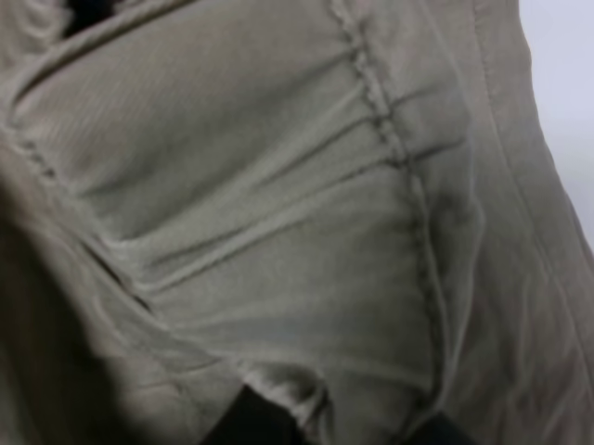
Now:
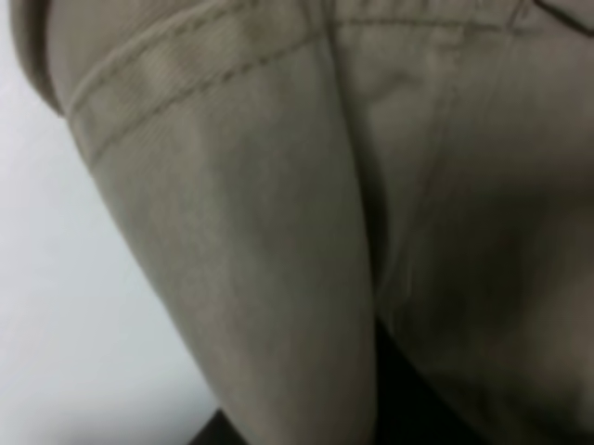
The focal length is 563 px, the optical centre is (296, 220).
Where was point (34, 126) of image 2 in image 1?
out of view
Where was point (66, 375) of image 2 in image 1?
out of view
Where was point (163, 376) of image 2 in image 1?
out of view
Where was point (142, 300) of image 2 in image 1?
out of view
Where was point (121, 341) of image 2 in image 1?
out of view
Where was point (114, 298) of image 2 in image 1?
out of view
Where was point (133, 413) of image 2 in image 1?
out of view
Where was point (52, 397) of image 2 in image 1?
out of view
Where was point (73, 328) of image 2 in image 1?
out of view
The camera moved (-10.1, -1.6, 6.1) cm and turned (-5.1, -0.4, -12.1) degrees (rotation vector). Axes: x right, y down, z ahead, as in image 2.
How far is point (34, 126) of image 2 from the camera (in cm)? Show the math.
In image 1: out of view, so can't triangulate
Depth ≈ 11.3 cm
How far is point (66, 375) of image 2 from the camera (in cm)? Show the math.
In image 1: out of view, so can't triangulate
Depth ≈ 12.0 cm
